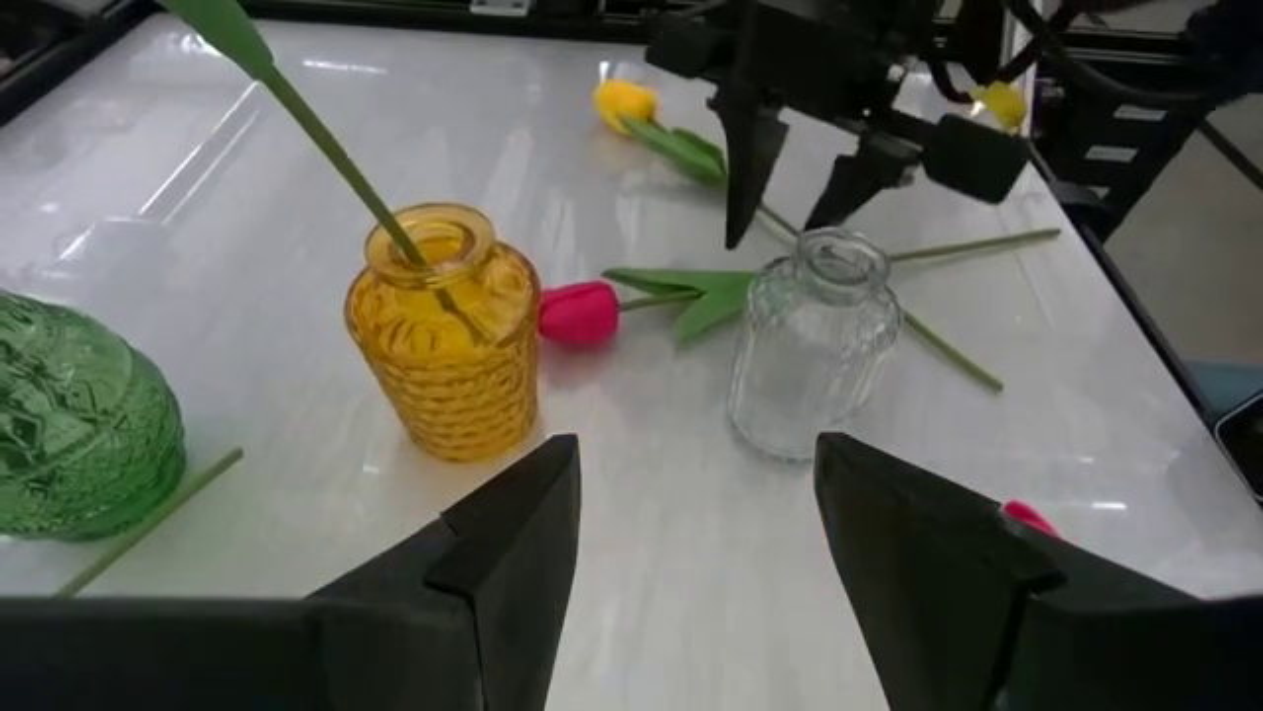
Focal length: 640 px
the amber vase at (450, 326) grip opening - 7cm
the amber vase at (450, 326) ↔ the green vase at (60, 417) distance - 13cm
